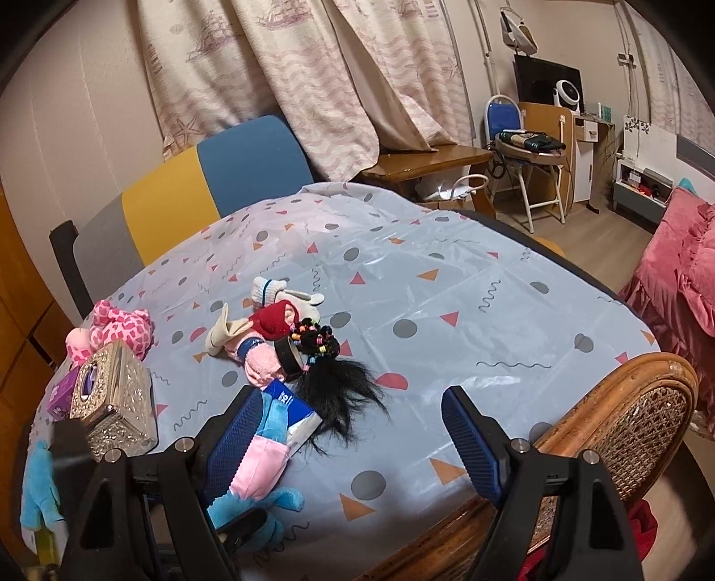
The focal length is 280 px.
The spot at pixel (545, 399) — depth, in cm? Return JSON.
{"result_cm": 21.3}

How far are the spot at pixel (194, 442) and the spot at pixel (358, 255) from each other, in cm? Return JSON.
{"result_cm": 41.6}

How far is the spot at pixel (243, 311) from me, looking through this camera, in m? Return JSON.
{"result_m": 0.451}

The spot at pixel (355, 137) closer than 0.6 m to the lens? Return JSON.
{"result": false}

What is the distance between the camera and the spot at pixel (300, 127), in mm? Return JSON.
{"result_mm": 842}

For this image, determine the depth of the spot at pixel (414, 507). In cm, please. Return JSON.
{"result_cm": 17.9}

